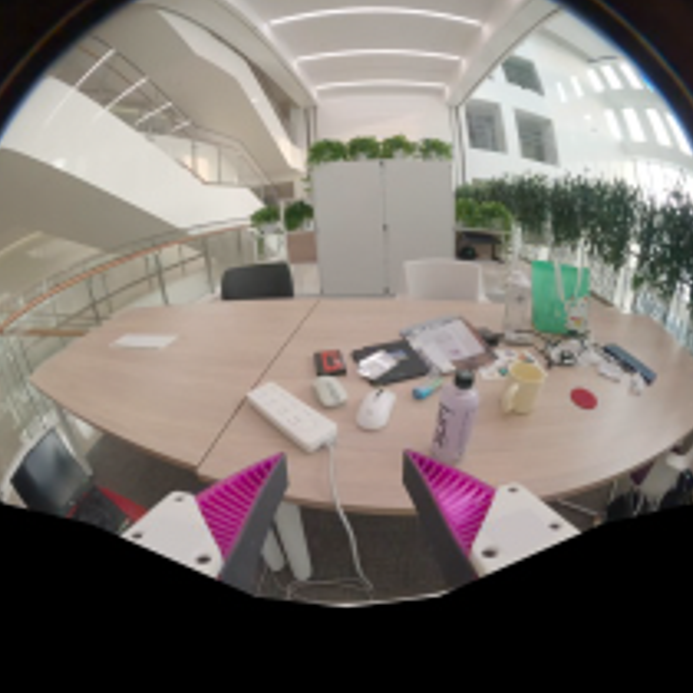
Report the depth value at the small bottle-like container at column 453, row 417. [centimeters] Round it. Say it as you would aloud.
Forty-one centimetres.
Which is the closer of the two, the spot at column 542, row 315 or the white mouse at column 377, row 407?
The white mouse at column 377, row 407.
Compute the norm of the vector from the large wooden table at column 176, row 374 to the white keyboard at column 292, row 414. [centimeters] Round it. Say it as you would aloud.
Forty-six centimetres.
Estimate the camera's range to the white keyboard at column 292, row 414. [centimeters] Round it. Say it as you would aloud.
Fifty-six centimetres.
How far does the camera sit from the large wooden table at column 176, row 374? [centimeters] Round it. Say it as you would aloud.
Seventy-seven centimetres.
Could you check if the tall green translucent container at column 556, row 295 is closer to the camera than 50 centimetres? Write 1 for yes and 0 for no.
0
